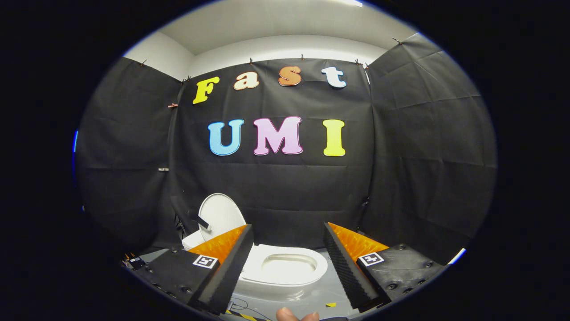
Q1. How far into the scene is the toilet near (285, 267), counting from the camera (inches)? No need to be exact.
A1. Around 23 inches.

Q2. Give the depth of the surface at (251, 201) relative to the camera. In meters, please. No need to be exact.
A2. Depth: 1.05 meters.

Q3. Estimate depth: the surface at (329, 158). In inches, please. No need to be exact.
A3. The camera is 40 inches from the surface at (329, 158).

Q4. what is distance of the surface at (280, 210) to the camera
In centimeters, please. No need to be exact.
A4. The surface at (280, 210) sits about 103 centimeters away.

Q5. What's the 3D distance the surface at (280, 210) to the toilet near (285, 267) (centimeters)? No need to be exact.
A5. It comes to 51 centimeters.

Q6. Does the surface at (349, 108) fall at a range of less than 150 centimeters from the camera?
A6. yep

